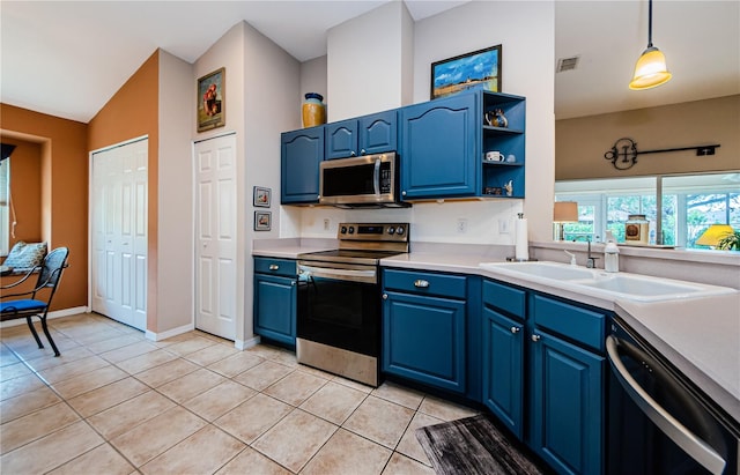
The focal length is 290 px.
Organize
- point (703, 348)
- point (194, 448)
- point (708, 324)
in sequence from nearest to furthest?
point (703, 348), point (708, 324), point (194, 448)

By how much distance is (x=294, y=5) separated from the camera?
98.7 inches

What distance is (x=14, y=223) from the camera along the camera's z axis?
3504 millimetres

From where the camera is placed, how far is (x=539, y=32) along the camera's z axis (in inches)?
83.7

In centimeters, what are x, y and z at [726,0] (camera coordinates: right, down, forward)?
(283, -188, 229)

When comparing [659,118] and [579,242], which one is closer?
[579,242]

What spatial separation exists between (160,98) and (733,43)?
5.64 metres

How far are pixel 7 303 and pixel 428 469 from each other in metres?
3.63

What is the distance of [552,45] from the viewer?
2.10 meters

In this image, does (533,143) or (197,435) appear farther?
(533,143)

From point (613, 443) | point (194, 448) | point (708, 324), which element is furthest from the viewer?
point (194, 448)

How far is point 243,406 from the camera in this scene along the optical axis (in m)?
1.85

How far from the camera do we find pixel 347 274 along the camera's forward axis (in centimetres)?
212

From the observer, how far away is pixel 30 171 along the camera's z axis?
143 inches

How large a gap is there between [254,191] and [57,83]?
2.63m

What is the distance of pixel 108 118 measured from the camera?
3.43 m

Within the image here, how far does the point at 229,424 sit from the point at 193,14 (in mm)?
3308

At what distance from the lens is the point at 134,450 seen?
1.48 meters

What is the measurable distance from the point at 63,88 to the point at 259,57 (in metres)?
2.34

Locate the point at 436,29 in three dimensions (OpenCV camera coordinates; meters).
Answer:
(0.59, -1.85, 2.56)

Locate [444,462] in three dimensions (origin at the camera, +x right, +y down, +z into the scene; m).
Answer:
(0.36, 1.10, 1.40)

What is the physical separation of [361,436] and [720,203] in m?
5.34

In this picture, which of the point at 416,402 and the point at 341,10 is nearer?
the point at 416,402
